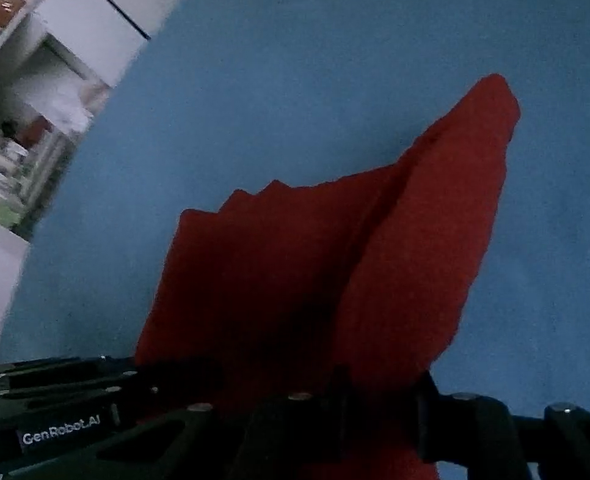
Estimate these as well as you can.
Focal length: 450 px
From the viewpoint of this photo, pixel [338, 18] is 52.0 centimeters away.
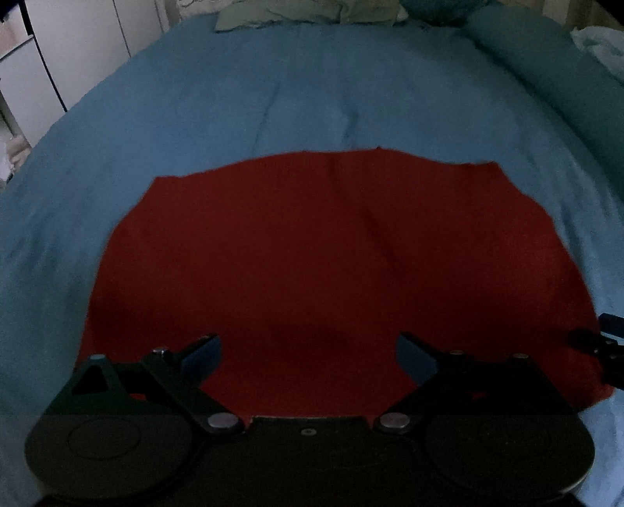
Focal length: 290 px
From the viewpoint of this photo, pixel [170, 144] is 33.1 centimeters away.
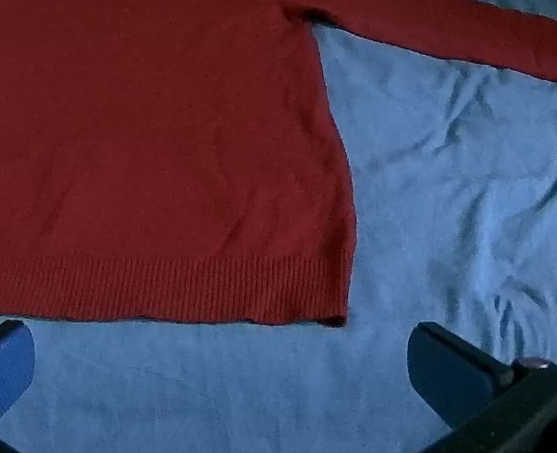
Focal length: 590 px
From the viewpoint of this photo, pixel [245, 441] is 29.6 centimeters away.
